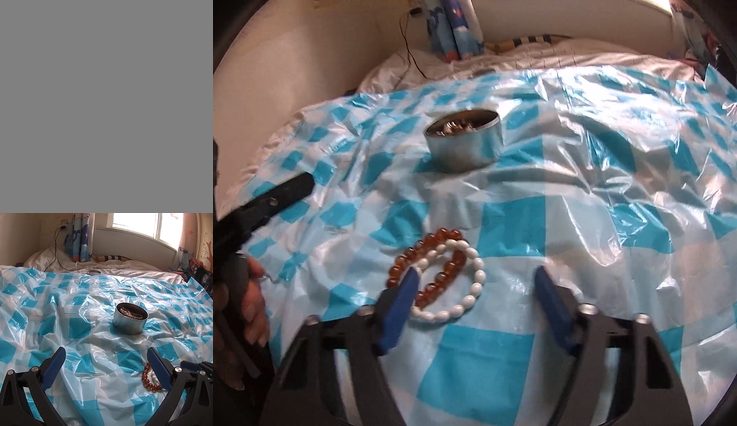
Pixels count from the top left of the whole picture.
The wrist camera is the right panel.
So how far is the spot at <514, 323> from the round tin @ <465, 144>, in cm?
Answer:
Around 17.9 centimetres.
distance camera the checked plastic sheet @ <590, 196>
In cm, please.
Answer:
The depth is 16.1 centimetres.
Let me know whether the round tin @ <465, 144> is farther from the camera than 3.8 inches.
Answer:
Yes.
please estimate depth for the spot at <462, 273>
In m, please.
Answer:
I'd say 0.144 metres.
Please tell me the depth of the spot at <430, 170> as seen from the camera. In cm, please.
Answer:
24.7 centimetres from the camera.
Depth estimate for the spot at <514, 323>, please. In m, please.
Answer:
About 0.104 metres.
